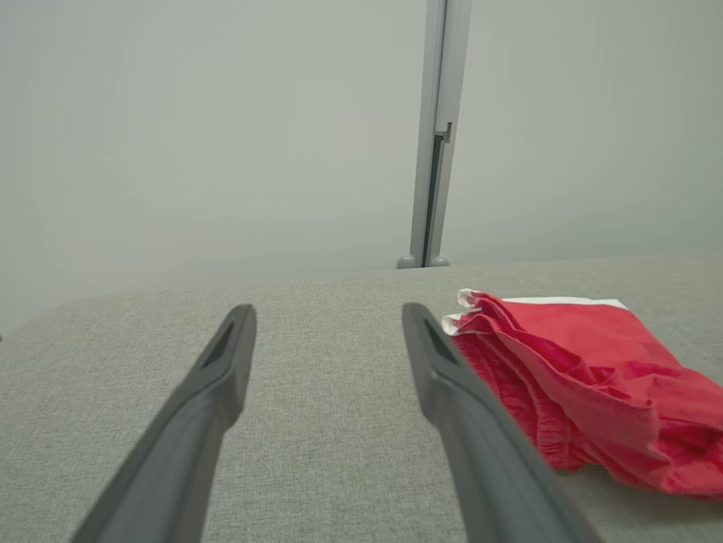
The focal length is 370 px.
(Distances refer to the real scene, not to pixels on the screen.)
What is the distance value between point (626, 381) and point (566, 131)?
2.113ft

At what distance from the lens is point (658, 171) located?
2.520 ft

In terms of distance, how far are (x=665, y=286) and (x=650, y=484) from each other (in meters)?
0.337

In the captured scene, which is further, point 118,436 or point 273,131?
point 273,131

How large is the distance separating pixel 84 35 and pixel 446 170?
2.148ft

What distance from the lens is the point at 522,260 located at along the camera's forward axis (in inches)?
32.92

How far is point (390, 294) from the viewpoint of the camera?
16.31 inches

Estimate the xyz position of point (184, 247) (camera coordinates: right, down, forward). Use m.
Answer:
(-0.367, -0.049, 0.748)

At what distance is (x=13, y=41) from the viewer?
1.808 ft

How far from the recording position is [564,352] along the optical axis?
202 mm

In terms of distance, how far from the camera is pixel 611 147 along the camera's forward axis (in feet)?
2.417

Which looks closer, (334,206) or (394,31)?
(394,31)

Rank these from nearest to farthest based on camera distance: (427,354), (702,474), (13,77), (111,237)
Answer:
(427,354) → (702,474) → (13,77) → (111,237)

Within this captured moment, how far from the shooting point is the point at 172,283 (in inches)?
30.71

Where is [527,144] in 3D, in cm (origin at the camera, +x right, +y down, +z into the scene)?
(31.0, -23.8, 72.0)

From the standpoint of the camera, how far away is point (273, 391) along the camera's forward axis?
27.7cm

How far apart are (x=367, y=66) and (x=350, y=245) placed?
0.330m

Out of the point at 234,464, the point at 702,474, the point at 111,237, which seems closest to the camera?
the point at 702,474

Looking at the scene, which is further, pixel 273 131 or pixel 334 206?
pixel 334 206

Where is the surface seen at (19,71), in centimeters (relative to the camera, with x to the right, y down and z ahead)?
(-56.8, -33.5, 57.1)

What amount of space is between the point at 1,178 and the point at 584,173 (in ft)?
3.664

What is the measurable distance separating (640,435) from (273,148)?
2.175 ft

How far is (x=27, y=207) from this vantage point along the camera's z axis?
0.669 meters
